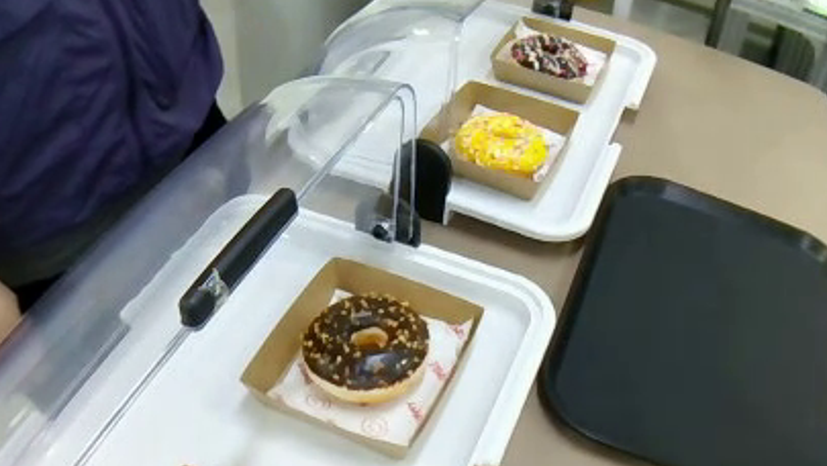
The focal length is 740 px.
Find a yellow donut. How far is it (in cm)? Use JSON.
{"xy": [505, 144], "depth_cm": 69.9}
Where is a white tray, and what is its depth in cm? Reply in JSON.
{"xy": [197, 420], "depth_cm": 51.3}
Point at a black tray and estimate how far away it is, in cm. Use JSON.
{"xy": [701, 354], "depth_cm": 58.0}
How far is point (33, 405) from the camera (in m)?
0.307
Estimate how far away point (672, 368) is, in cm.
56.8
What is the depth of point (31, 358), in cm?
32.3
